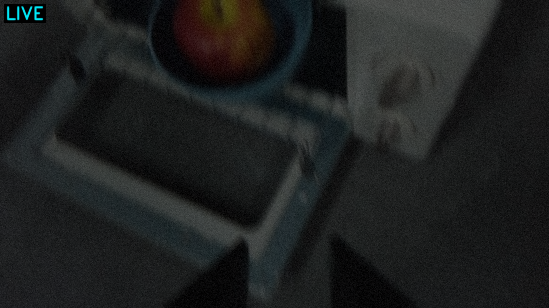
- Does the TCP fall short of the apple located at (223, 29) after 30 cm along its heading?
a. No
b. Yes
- a
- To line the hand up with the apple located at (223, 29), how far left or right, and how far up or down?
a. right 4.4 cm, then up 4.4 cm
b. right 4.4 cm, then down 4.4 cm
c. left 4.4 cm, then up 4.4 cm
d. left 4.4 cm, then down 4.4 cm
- c
